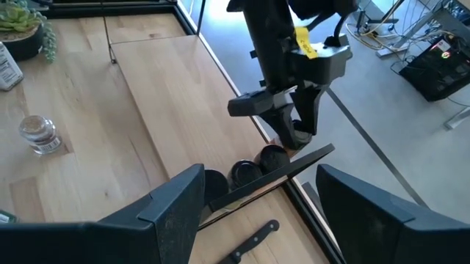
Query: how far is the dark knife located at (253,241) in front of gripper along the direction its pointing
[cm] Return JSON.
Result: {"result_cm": 21.5}
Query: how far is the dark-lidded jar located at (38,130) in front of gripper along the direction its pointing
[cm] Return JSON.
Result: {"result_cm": 22.4}
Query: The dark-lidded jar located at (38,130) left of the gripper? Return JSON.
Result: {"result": true}
